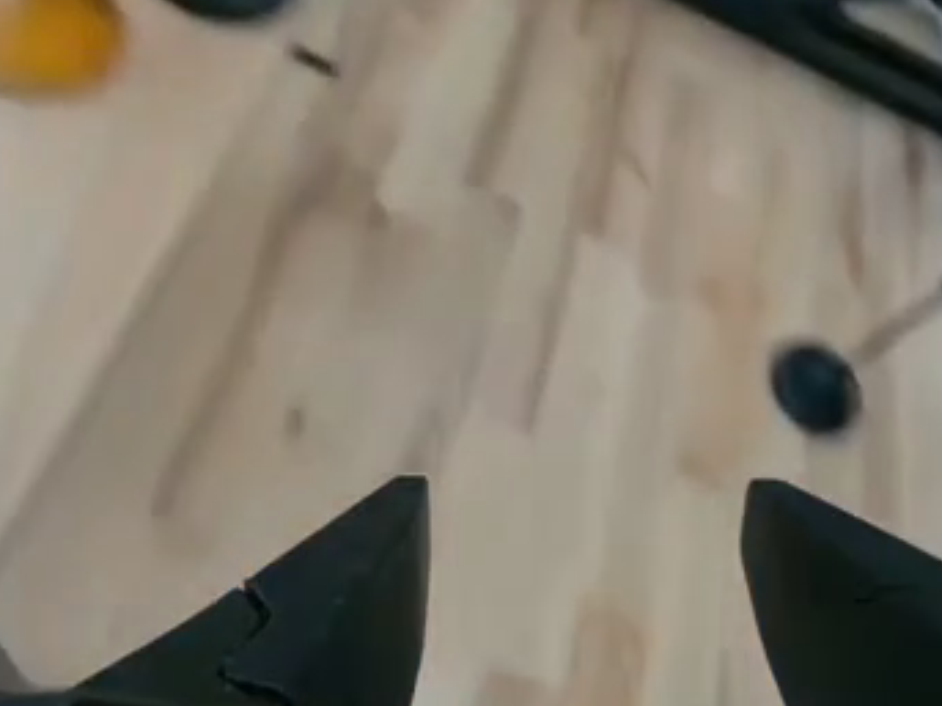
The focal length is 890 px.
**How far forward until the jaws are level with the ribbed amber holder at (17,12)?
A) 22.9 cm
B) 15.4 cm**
A

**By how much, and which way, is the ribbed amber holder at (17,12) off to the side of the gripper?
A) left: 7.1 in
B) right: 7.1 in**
A

